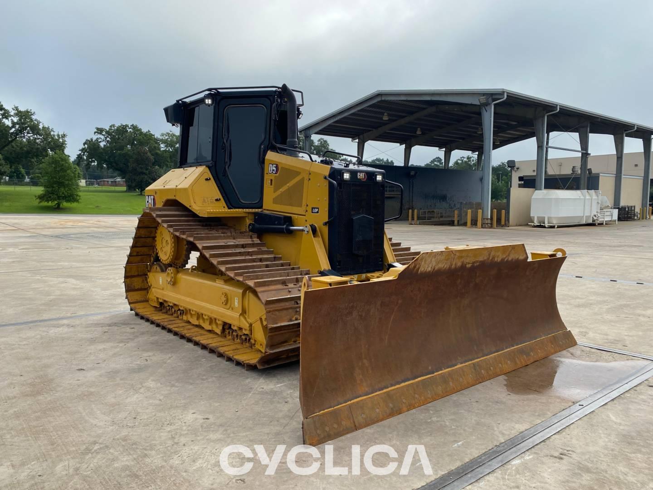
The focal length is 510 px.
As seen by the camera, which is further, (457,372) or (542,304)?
(542,304)

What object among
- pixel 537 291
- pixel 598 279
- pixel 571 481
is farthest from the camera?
pixel 598 279

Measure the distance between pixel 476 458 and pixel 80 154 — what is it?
3307 inches

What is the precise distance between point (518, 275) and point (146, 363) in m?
3.81

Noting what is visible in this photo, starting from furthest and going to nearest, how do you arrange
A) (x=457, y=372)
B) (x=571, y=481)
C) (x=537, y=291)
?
(x=537, y=291) > (x=457, y=372) > (x=571, y=481)

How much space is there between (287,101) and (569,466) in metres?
4.50

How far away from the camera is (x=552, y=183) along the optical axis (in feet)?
149

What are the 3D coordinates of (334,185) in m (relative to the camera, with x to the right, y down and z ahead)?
(0.09, -0.61, 5.23)

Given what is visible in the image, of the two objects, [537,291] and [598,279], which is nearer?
[537,291]

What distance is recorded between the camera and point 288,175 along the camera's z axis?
5.67 m

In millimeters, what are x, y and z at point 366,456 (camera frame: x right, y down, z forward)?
(250, 1334, 3217)

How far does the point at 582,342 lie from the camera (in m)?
5.79

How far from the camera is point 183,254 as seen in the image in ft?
21.2

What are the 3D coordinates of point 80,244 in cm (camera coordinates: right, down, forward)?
(-791, -2, 1642)

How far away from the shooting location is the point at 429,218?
34.2m

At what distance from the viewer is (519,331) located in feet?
17.0

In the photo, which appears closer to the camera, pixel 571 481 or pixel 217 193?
pixel 571 481

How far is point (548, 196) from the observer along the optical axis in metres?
27.3

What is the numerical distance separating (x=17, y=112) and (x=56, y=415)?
62260 millimetres

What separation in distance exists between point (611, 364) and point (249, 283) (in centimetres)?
364

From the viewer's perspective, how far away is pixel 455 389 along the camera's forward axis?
14.0 ft

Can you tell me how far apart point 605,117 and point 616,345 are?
3105 centimetres

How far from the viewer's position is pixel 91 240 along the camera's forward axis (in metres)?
17.8
